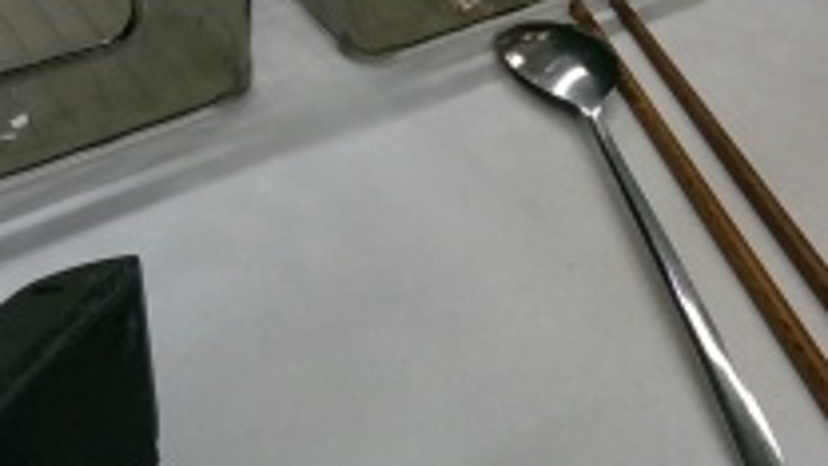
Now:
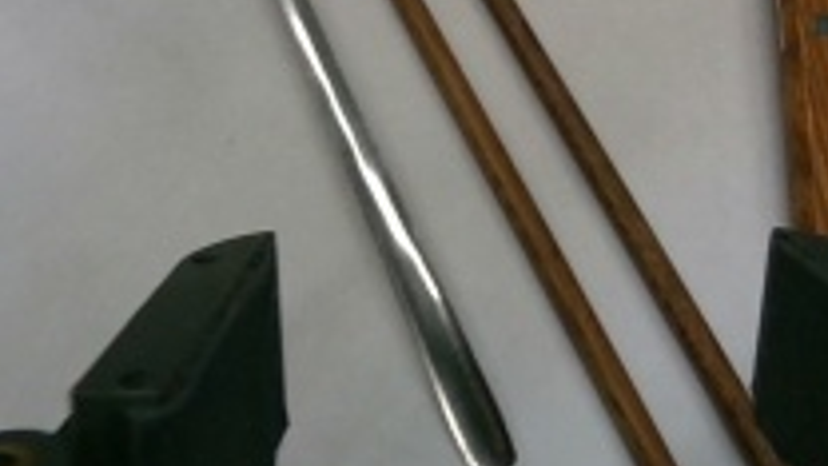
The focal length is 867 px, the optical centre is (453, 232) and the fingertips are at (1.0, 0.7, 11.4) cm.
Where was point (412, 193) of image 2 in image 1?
[717, 322]
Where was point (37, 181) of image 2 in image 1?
[420, 262]
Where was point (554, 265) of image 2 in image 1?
out of view
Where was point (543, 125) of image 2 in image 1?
[813, 296]
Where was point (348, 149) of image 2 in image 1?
[669, 282]
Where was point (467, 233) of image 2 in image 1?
[761, 360]
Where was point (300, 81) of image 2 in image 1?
[626, 234]
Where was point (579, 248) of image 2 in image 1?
out of view
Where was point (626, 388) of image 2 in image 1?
out of view
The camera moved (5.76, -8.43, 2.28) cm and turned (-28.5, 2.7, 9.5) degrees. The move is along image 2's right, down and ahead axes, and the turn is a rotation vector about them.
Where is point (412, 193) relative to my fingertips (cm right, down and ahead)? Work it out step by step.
Same point in image 1: (717, 322)
Lens distortion: small
With the camera's turn undone = (717, 322) rotated by (28.5, -2.7, -9.5) degrees = (668, -172)
Shift in y = -172 - 193 = -365 px
Pixels from centre = -172 - 232 = -404 px
Depth = (focal length × move down - pixels from centre × move ahead) / shift = (867 × (-8.43) - (-404) × 2.28) / (-365) = (-7308.81 - (-921.12)) / (-365) = -6387.69 / (-365) = 17.5 cm
Right of the camera = (x - centre x) × depth / focal length = (412 - 453) × 17.5 / 867 = -0.8 cm
Down from the camera = (y - centre y) × depth / focal length = (193 - 232) × 17.5 / 867 = -0.8 cm
Offset = (right, down, depth) - fingertips = (-0.8, -0.8, 17.5) - (1.0, 0.7, 11.4) = (-1.8, -1.5, 6.1) cm
Is that point where the fingertips would close? no
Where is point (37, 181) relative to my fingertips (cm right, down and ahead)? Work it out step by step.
Same point in image 1: (420, 262)
Lens distortion: small
With the camera's turn undone = (420, 262) rotated by (28.5, -2.7, -9.5) degrees = (339, -189)
Shift in y = -189 - 181 = -370 px
Pixels from centre = -189 - 232 = -421 px
Depth = (focal length × move down - pixels from centre × move ahead) / shift = (867 × (-8.43) - (-421) × 2.28) / (-370) = (-7308.81 - (-959.88)) / (-370) = -6348.93 / (-370) = 17.2 cm
Right of the camera = (x - centre x) × depth / focal length = (37 - 453) × 17.2 / 867 = -8.3 cm
Down from the camera = (y - centre y) × depth / focal length = (181 - 232) × 17.2 / 867 = -1.0 cm
Offset = (right, down, depth) - fingertips = (-8.3, -1.0, 17.2) - (1.0, 0.7, 11.4) = (-9.3, -1.7, 5.8) cm
Is that point where the fingertips would close? no
